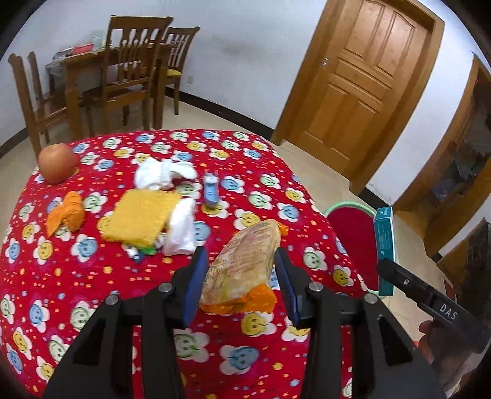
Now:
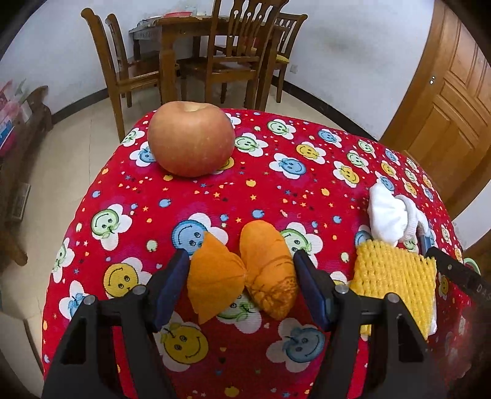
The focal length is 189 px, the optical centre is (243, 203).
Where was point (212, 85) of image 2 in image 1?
[109, 112]
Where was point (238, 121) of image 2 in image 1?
[87, 146]
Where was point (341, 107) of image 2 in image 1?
[236, 107]
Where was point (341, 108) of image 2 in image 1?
[236, 108]
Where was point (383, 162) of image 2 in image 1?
[193, 142]
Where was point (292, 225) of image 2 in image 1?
[93, 194]
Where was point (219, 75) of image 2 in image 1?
[114, 101]
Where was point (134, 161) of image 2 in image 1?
[36, 181]
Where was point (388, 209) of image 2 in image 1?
[144, 170]
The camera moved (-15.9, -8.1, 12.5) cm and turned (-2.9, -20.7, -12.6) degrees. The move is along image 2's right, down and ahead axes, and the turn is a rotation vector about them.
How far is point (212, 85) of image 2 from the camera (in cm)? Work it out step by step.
In image 1: (109, 112)
Lens distortion: too large to triangulate
Depth by eye ~ 85.1 cm
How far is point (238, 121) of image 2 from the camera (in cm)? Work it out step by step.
In image 1: (87, 146)
Lens distortion: too large to triangulate
Depth by eye ~ 22.4 cm
